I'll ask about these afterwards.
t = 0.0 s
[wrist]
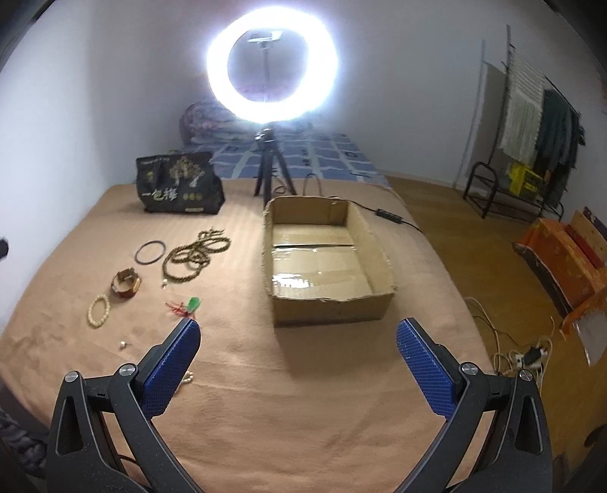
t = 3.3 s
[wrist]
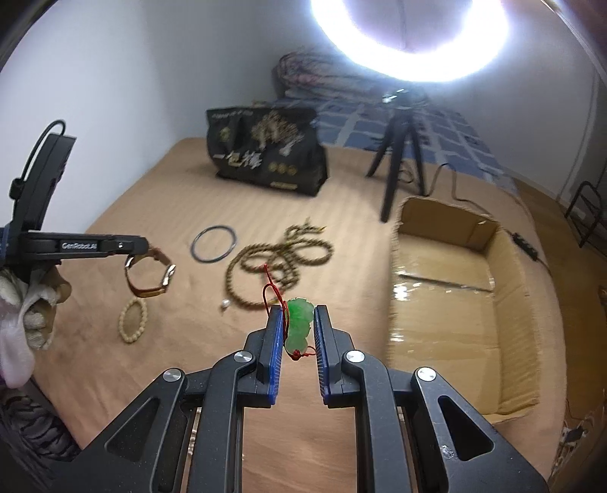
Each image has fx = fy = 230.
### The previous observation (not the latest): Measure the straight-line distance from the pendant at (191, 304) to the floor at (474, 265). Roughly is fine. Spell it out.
One hundred twenty-two centimetres

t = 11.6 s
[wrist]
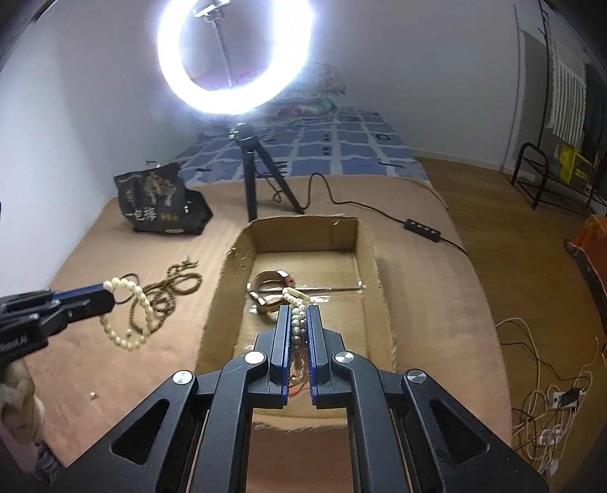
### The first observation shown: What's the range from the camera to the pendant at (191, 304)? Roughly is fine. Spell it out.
Thirty-two centimetres

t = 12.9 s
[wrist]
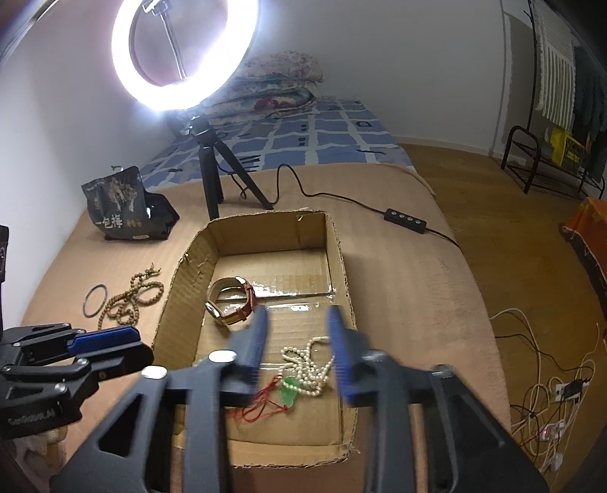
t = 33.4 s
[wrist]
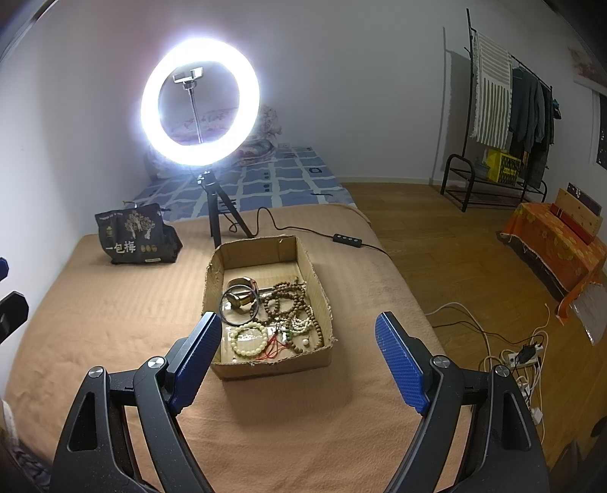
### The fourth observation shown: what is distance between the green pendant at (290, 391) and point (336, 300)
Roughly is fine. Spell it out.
Ten centimetres

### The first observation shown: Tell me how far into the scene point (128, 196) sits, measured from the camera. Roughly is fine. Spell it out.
Fifty-nine centimetres

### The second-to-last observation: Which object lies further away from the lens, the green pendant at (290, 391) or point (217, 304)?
Point (217, 304)

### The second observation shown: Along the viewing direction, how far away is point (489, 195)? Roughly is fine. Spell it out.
Thirty-nine centimetres

